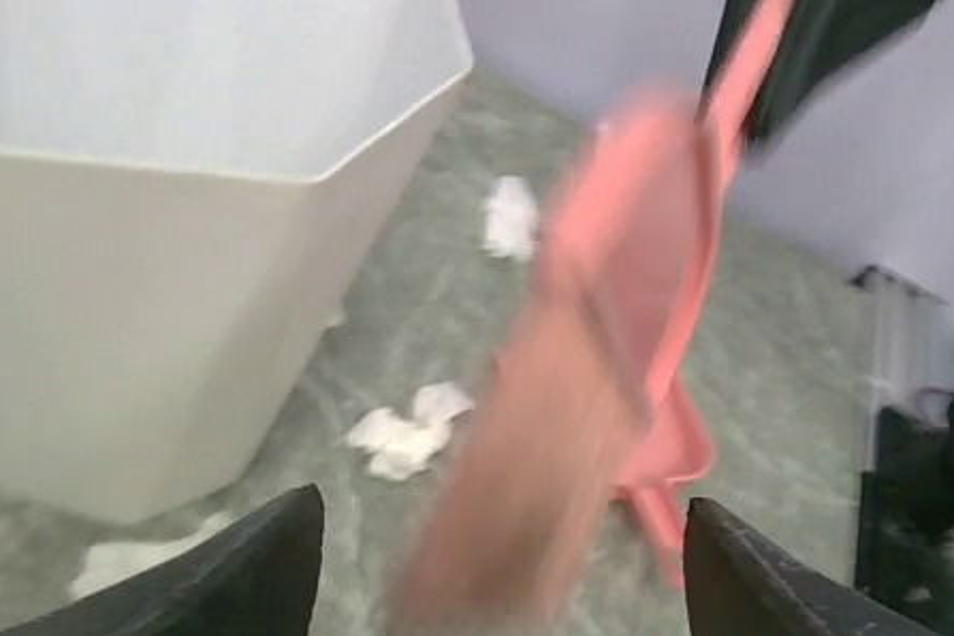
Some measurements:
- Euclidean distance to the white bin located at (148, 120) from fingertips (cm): 38
